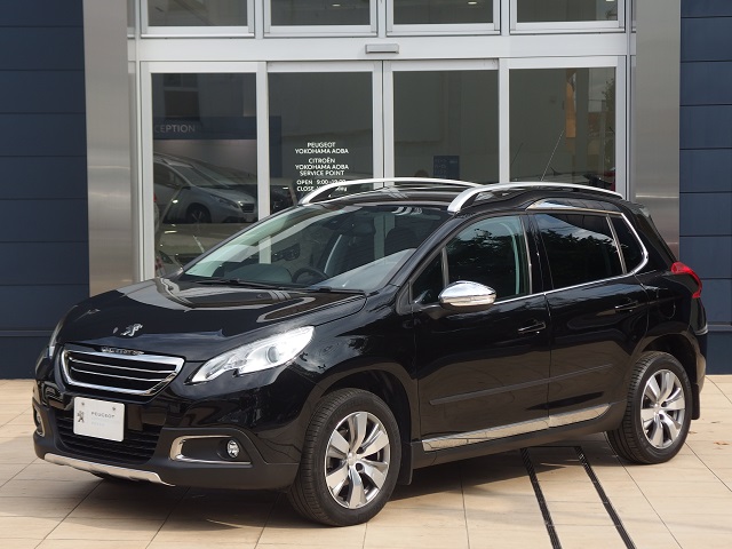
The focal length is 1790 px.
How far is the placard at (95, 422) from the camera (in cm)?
798.2
